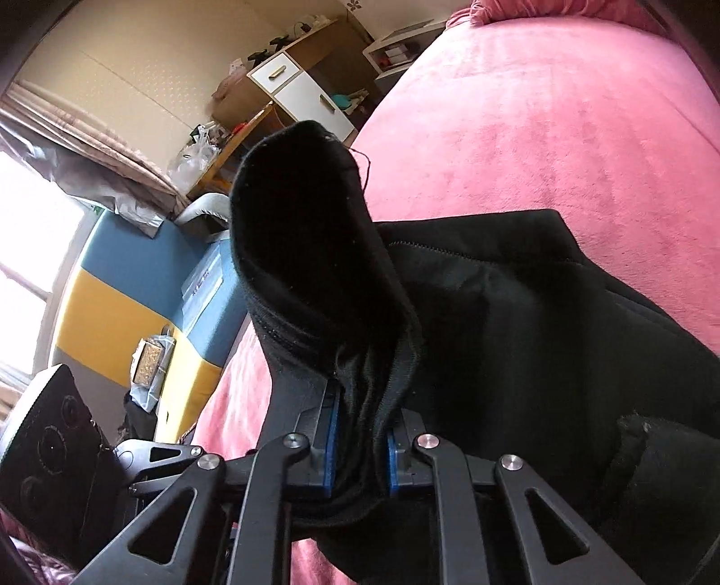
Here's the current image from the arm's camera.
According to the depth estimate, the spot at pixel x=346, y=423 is 97mm from the camera.
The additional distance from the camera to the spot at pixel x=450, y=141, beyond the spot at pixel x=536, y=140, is 61mm.
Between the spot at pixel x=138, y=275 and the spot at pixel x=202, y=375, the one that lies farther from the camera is the spot at pixel x=138, y=275.
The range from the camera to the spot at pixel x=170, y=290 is 1055mm.
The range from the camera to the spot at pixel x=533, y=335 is 118mm.
